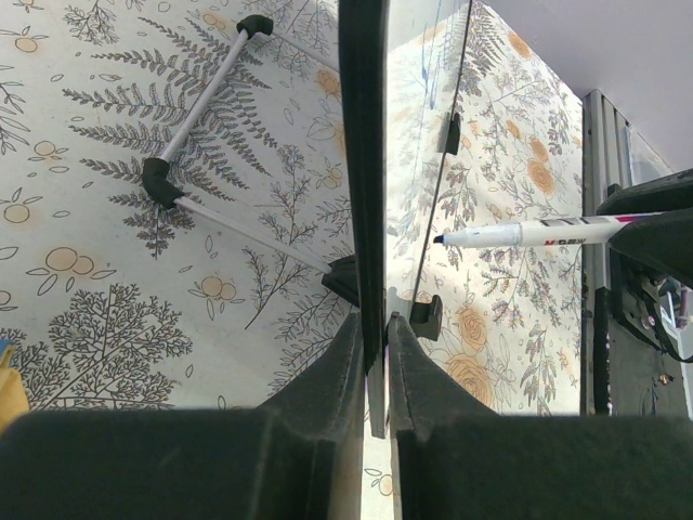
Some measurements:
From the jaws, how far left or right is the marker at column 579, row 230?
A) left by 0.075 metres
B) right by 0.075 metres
B)
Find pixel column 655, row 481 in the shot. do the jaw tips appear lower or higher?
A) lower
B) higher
B)
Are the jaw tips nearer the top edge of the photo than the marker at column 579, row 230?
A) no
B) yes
A)
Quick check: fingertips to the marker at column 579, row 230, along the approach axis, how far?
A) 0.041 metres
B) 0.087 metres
A)
